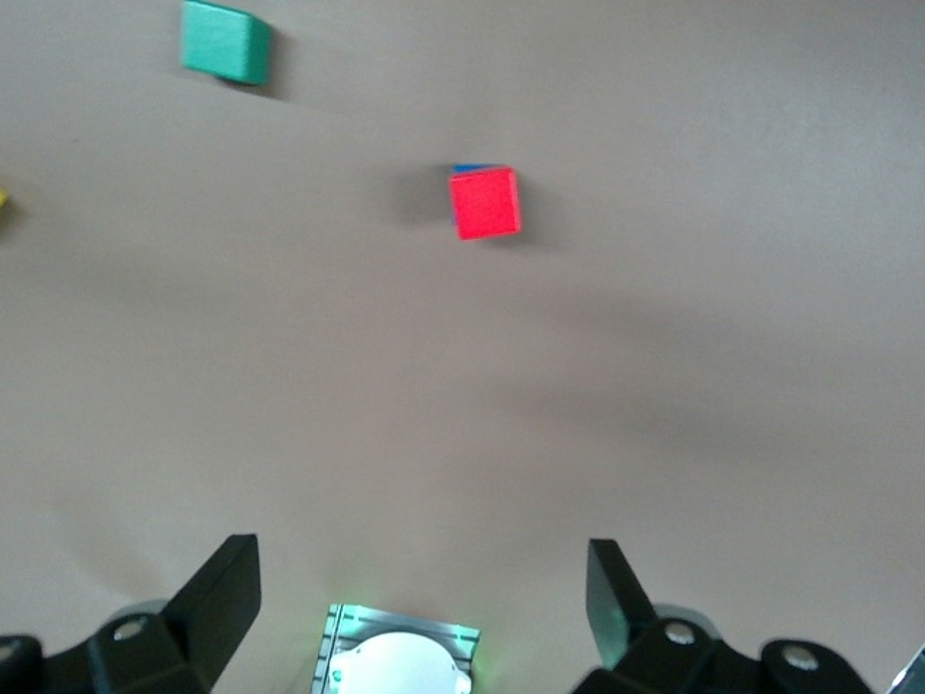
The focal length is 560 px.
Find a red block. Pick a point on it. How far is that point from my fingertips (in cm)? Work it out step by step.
Where the fingertips would meet: pixel (429, 553), depth ≈ 16.4 cm
Red block: pixel (483, 203), depth ≈ 45.3 cm
Forward = object depth - fingertip depth = 45.3 - 16.4 = 28.9 cm
Right of the fingertips ≈ 2.5 cm
Down from the fingertips ≈ -17.8 cm
Distance = √(forward² + right² + down²) = √(28.9² + 2.5² + (-17.8)²) = 34.0 cm
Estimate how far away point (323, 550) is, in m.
0.666
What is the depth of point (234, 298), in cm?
55.2
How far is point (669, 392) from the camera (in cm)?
59.8
